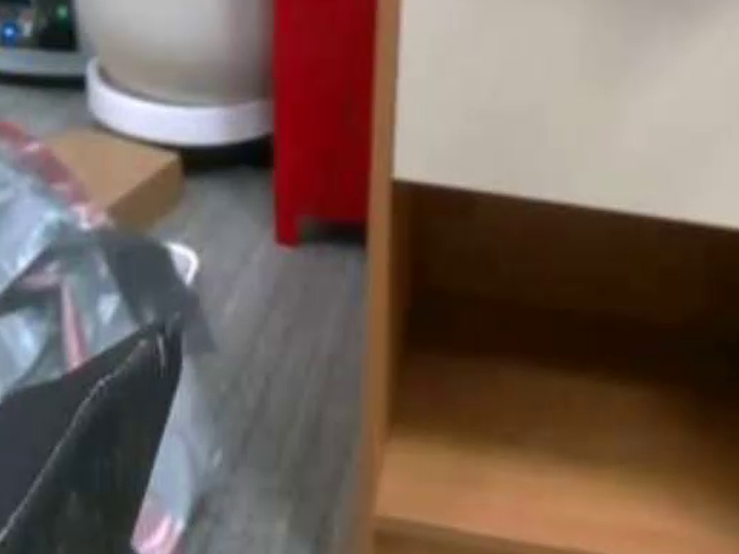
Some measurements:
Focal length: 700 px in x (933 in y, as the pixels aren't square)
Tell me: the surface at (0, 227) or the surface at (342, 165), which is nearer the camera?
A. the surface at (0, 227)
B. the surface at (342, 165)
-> A. the surface at (0, 227)
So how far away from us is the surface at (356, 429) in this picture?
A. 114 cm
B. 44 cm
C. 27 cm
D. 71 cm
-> D. 71 cm
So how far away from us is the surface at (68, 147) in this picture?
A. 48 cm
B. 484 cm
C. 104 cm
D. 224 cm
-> C. 104 cm
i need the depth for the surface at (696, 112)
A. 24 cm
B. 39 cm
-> B. 39 cm
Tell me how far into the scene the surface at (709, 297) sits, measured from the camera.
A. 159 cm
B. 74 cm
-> B. 74 cm
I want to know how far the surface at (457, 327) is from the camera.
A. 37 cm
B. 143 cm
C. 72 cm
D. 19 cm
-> C. 72 cm
